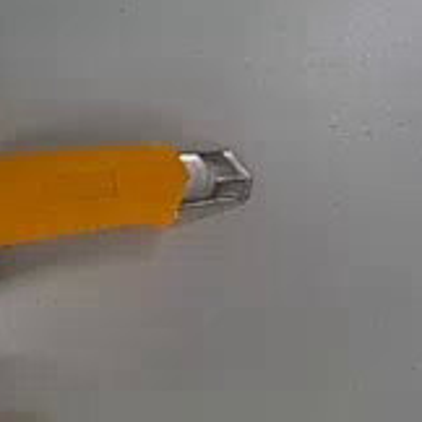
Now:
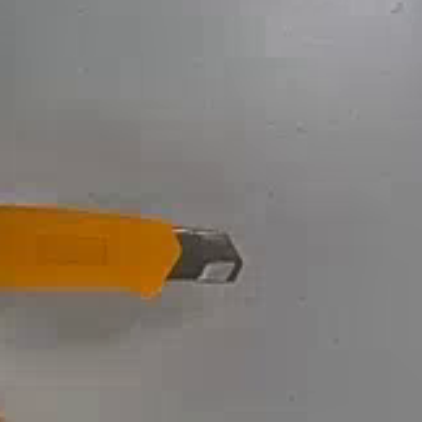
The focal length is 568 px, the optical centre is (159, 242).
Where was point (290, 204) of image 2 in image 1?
[381, 215]
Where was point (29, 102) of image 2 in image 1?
[83, 100]
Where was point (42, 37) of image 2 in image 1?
[98, 30]
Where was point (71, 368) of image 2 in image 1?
[126, 403]
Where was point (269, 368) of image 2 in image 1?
[360, 408]
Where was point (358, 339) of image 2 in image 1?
out of view
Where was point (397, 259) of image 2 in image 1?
out of view
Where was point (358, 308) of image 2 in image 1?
out of view
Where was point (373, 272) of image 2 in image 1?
out of view
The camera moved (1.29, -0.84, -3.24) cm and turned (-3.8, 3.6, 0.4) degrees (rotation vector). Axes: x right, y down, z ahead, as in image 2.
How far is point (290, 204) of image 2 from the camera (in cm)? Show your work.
Match in image 1: (381, 215)
Lens distortion: small
With the camera's turn undone = (381, 215) rotated by (3.8, -3.6, -0.4) degrees = (342, 177)
Shift in x = 342 − 290 = 52 px
Pixels from centre = 342 − 159 = 183 px
Depth = (focal length × move right − pixels from centre × move ahead) ÷ shift = (568 × 1.29 − 183 × (-3.24)) ÷ 52 = (732.72 − (-592.92)) ÷ 52 = 1325.64 ÷ 52 = 25.5 cm
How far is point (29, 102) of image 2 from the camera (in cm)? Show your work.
Match in image 1: (83, 100)
Lens distortion: small
With the camera's turn undone = (83, 100) rotated by (3.8, -3.6, -0.4) degrees = (43, 58)
Shift in y = 58 − 102 = -44 px
Pixels from centre = 58 − 242 = -184 px
Depth = (focal length × move down − pixels from centre × move ahead) ÷ shift = (568 × (-0.84) − (-184) × (-3.24)) ÷ (-44) = (-477.12 − 596.16) ÷ (-44) = -1073.28 ÷ (-44) = 24.4 cm
